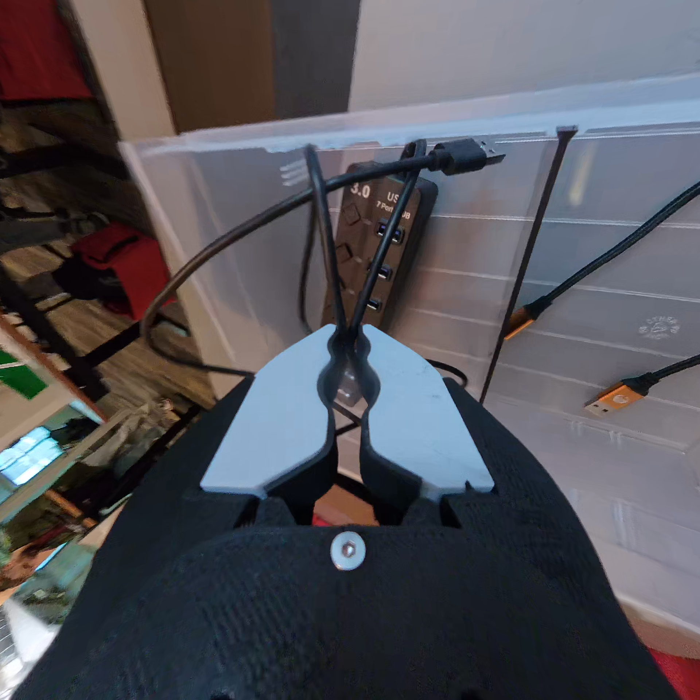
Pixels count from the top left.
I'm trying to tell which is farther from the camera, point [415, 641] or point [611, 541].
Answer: point [611, 541]
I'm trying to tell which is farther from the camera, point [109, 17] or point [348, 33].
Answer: point [109, 17]
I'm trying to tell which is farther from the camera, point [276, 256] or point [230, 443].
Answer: point [276, 256]
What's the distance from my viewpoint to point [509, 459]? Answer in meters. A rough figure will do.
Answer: 0.07 meters
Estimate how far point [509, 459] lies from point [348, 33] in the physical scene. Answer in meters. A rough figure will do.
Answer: 0.19 meters
